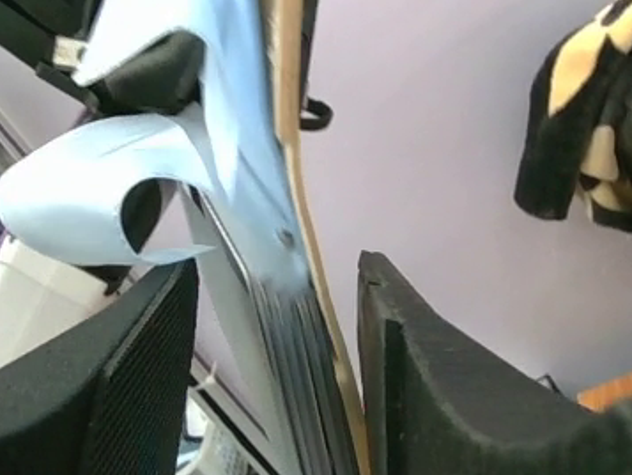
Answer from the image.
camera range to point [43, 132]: 70.4 cm.
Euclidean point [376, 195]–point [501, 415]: 61.2 cm.
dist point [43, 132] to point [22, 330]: 39.1 cm.
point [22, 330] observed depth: 35.9 cm.
